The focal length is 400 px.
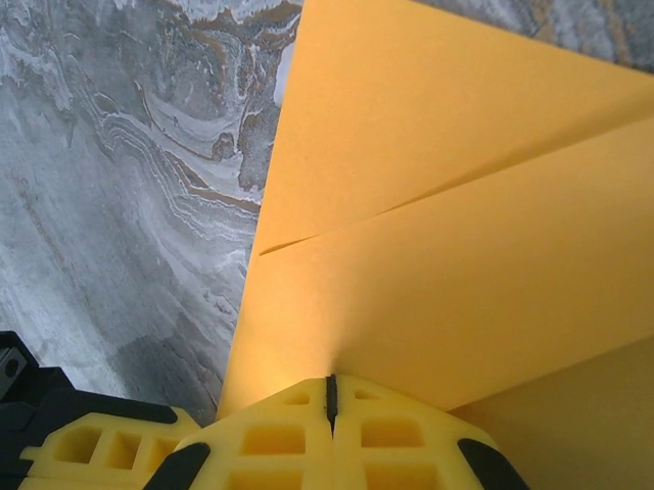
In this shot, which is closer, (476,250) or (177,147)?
(476,250)

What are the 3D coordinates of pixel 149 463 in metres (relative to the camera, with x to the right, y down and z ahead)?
(-0.052, 0.064, 0.116)

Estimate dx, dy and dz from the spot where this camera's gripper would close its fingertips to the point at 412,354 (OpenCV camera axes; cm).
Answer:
(1.6, -1.4, -1.5)

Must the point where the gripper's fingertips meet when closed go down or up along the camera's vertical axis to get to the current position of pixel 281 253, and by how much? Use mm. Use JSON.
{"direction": "up", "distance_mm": 33}

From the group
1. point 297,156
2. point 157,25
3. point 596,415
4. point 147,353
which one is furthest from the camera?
point 147,353

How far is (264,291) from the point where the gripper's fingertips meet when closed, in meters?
0.031

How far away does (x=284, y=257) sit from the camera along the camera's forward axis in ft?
0.311

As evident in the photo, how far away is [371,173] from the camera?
0.075 meters

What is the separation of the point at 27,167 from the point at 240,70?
0.178m

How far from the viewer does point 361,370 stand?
88 mm

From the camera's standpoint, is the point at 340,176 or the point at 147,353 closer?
the point at 340,176

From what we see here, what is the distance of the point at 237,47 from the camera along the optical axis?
0.091 metres

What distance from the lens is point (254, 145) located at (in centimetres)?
9.5

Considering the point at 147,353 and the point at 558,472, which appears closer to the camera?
the point at 558,472

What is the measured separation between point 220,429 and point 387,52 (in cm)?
7.0

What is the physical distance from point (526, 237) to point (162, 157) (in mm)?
104

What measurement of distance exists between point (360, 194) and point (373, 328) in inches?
1.09

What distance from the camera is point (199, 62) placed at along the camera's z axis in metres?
0.100

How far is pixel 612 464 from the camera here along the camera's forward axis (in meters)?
0.061

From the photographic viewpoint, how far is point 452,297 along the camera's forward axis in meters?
0.071

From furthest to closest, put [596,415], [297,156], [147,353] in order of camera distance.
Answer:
1. [147,353]
2. [297,156]
3. [596,415]

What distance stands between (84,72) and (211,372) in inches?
4.54

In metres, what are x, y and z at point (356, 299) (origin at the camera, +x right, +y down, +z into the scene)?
(0.006, 0.011, 0.084)

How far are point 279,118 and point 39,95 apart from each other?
149 mm

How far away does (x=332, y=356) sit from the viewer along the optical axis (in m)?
0.092

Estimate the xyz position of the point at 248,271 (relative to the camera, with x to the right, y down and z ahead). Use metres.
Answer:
(-0.021, 0.007, 0.106)

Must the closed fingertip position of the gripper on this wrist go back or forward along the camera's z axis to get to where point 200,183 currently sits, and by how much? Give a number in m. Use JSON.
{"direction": "forward", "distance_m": 0.018}
